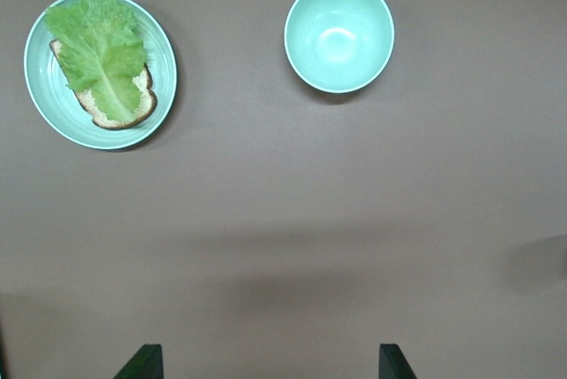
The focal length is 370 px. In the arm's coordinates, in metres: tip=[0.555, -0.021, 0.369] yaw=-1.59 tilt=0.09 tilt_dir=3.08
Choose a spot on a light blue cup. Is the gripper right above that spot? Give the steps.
Light blue cup: pixel (339, 32)
Going straight down, the gripper lands at: (288, 209)
Offset right in the image ≈ 0.073 m
Offset up in the image ≈ 0.238 m
Image right, in the arm's axes = (cos(yaw), sin(yaw)) = (cos(-1.59), sin(-1.59)) = (-0.019, -1.000)
Image up, in the arm's axes = (-sin(yaw), cos(yaw)) = (1.000, -0.019)
Move = offset right × image right + offset up × image up = 0.073 × (-0.019, -1.000) + 0.238 × (1.000, -0.019) = (0.237, -0.078) m
New position = tip + move = (0.555, -0.021) + (0.237, -0.078) = (0.792, -0.099) m
Length of the move = √(0.237² + (-0.078)²) = 0.250 m
Lined up (within 0.02 m)? 0.250 ≥ 0.02, so no
